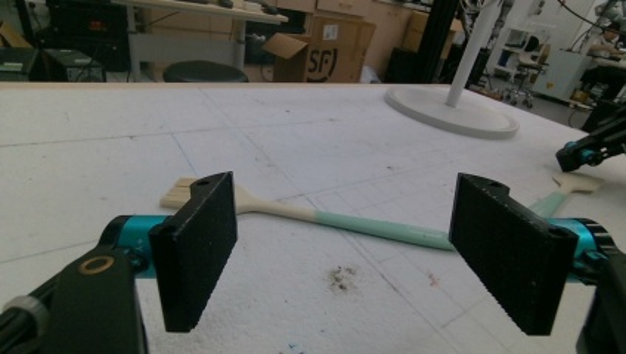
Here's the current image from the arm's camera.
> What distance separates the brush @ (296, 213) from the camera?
215 mm
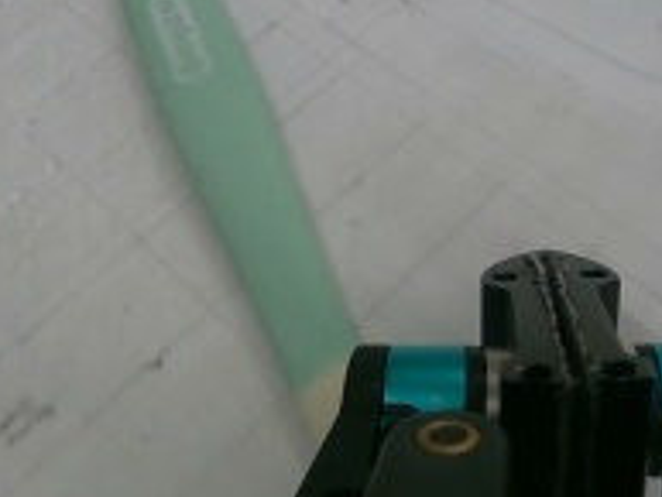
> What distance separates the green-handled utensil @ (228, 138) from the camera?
136 mm
